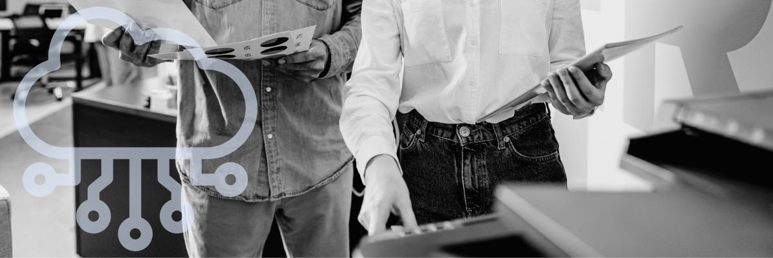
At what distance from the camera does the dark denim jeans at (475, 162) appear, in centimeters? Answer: 173.0 centimeters
